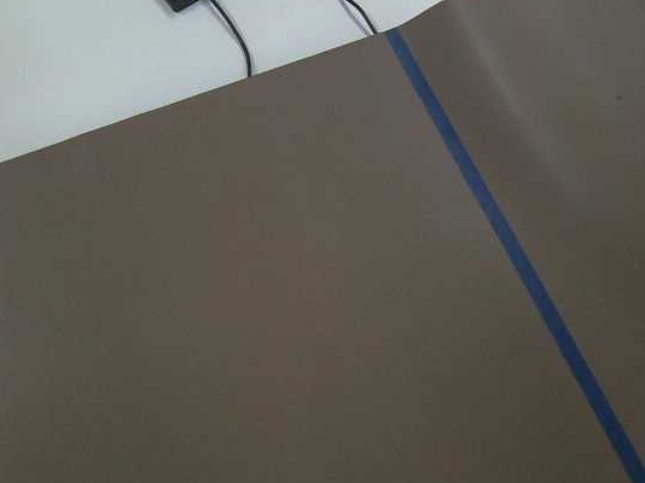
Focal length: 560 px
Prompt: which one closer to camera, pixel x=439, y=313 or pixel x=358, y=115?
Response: pixel x=439, y=313

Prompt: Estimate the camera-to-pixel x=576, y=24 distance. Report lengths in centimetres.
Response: 40.8

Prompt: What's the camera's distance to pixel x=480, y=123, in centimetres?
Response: 37.9

